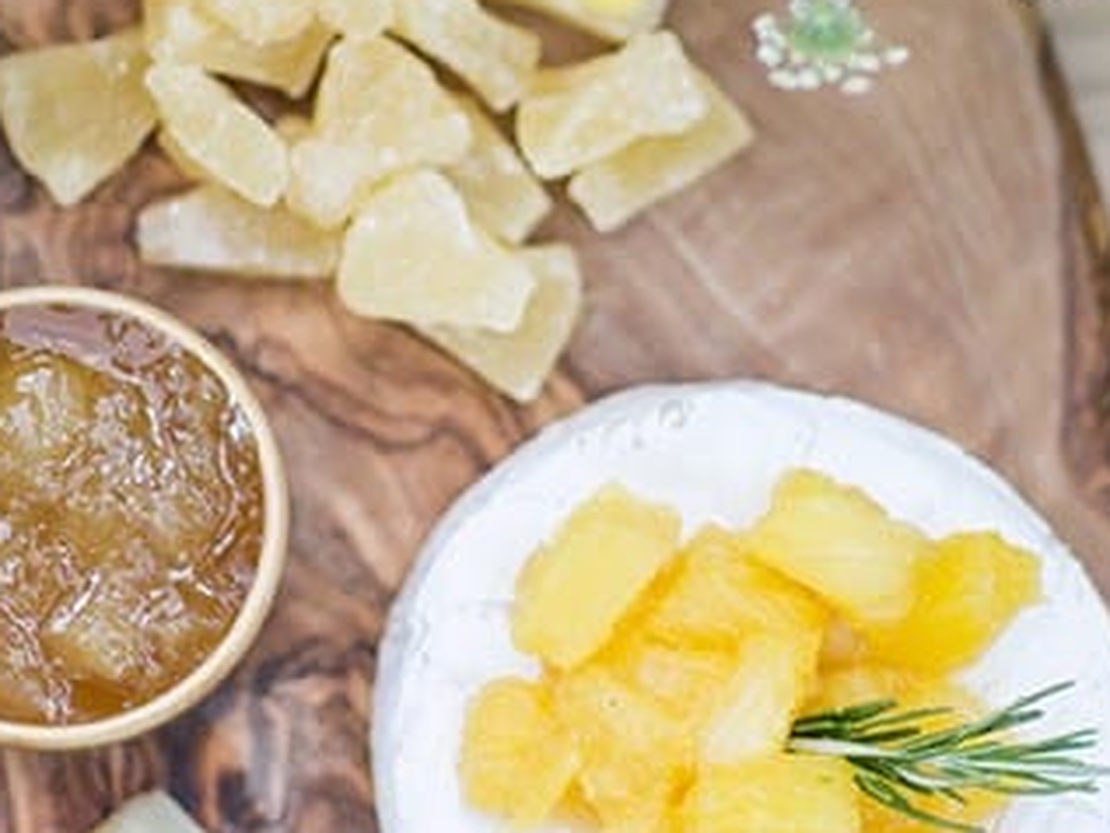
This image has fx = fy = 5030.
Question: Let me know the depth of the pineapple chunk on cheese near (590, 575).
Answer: I'd say 80.4 cm.

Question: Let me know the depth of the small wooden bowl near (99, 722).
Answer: I'd say 80.2 cm.

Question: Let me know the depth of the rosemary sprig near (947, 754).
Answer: I'd say 80.3 cm.

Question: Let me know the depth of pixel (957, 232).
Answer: I'd say 85.0 cm.

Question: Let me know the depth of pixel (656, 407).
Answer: I'd say 82.6 cm.

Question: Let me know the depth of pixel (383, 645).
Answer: I'd say 82.6 cm.

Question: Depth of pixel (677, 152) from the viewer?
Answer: The depth is 84.2 cm.

